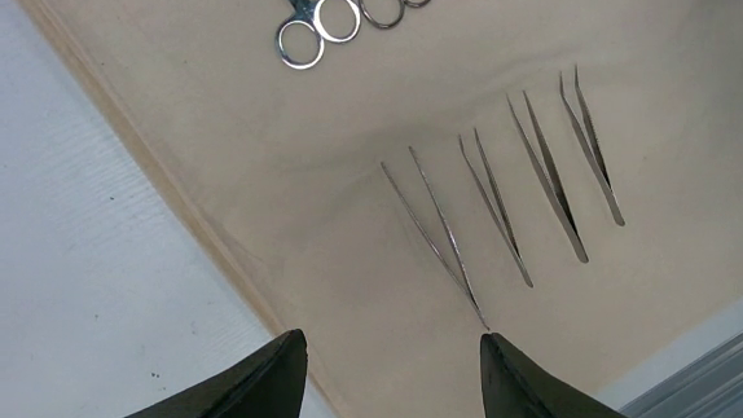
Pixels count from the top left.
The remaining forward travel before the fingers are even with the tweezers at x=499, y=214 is 18 centimetres.
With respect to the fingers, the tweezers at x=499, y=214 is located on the right.
